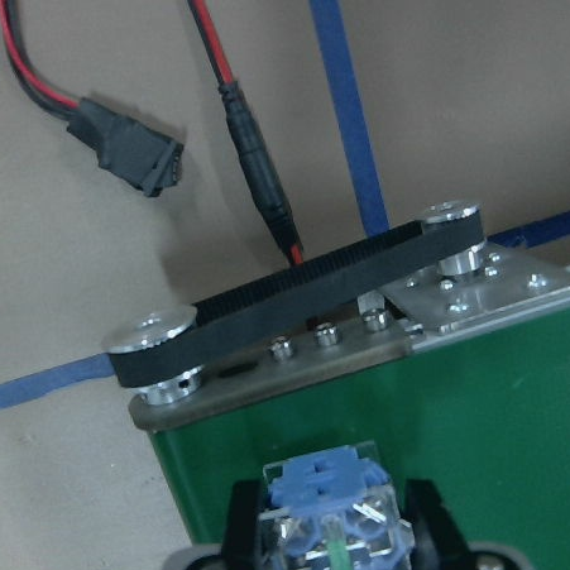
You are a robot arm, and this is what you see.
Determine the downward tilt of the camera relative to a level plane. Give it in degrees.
Approx. 74 degrees.
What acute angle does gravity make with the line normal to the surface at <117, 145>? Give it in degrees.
Approx. 5 degrees.
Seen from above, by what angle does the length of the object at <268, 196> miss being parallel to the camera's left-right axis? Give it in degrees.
Approx. 68 degrees.
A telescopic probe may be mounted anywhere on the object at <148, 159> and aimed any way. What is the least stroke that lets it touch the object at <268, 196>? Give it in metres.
Approx. 0.02 meters.
